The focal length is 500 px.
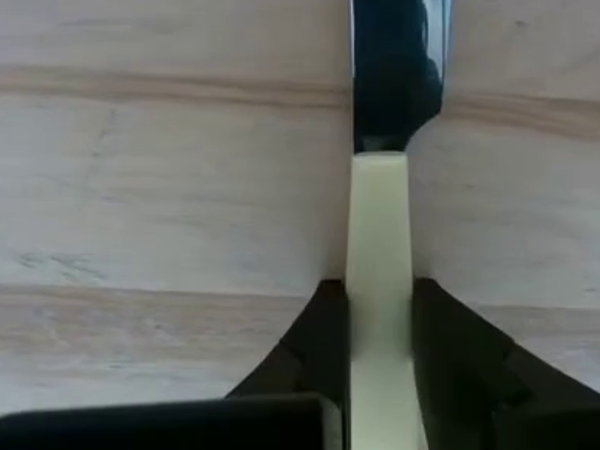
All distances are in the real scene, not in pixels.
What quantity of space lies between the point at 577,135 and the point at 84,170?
7.2cm

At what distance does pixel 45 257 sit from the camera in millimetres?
86

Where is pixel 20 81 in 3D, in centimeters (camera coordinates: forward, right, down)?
(7.2, -3.9, -2.0)

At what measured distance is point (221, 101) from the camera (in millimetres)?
70

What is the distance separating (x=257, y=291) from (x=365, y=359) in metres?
0.023

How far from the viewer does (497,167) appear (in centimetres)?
7.1

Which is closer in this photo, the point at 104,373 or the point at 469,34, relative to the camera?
the point at 469,34

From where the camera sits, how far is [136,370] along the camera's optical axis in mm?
96

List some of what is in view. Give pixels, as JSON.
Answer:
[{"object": "cream handle", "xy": [376, 223]}, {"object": "steel blade", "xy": [395, 37]}]

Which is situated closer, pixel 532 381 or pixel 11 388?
pixel 532 381

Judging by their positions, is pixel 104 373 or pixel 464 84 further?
pixel 104 373

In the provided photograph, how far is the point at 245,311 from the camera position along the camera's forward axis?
0.087 m

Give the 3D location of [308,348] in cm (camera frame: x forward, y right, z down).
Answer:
(7.3, 0.1, 1.8)

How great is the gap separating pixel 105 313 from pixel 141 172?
0.094 feet

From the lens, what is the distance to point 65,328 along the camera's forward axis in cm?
9.3

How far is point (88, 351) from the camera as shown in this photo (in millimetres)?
95

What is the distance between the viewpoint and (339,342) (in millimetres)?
74
